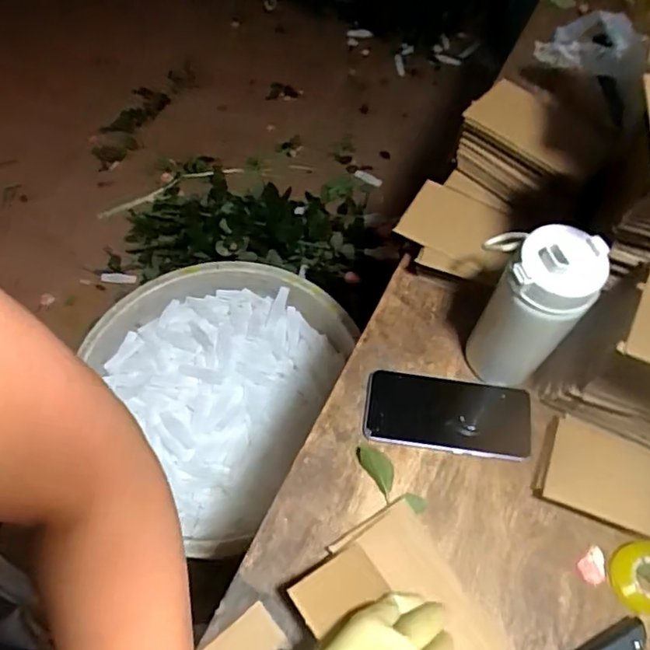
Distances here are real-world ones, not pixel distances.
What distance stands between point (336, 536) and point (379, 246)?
2.938ft

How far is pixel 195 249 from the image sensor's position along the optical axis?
1.48m

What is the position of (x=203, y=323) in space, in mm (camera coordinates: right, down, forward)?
(-237, -4, 1164)

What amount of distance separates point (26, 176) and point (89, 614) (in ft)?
6.08

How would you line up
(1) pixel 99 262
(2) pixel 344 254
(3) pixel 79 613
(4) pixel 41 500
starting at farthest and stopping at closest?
1. (1) pixel 99 262
2. (2) pixel 344 254
3. (3) pixel 79 613
4. (4) pixel 41 500

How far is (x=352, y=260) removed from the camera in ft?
4.50

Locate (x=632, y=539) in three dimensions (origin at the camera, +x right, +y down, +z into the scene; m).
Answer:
(0.269, 0.187, 0.524)

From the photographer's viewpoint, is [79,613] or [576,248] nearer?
[79,613]

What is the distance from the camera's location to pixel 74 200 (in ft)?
5.68

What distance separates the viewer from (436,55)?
73.75 inches

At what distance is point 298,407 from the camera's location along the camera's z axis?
114.4 cm

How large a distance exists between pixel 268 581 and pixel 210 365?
648 millimetres

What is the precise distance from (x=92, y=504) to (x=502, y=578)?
0.39 meters

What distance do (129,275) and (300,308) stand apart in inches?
24.12

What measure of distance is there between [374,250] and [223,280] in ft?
1.18

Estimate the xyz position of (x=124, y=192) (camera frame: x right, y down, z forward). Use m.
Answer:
(-0.584, -0.385, 1.741)

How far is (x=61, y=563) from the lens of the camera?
284 millimetres

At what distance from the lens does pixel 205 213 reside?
1466 millimetres

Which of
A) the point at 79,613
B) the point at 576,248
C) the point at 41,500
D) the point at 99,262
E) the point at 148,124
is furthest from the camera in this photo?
the point at 148,124

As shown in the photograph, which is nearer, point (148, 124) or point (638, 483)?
point (638, 483)

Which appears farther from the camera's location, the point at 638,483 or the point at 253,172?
the point at 253,172

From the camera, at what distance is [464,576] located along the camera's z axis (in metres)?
0.53

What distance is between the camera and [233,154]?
1808 mm
